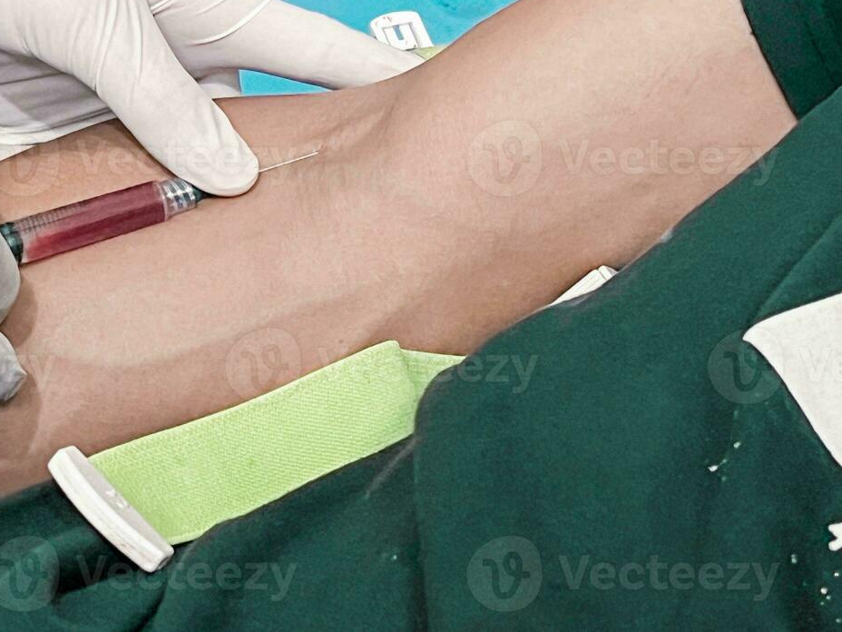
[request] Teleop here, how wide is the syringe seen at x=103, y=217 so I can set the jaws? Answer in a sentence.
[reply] The real-world width of the syringe seen at x=103, y=217 is close to 1.1cm.
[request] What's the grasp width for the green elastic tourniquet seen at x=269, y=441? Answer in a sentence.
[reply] Edge to edge, the green elastic tourniquet seen at x=269, y=441 spans 2.4cm.
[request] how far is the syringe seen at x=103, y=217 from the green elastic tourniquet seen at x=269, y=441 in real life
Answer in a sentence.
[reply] The 3D distance between the green elastic tourniquet seen at x=269, y=441 and the syringe seen at x=103, y=217 comes to 7.9cm.
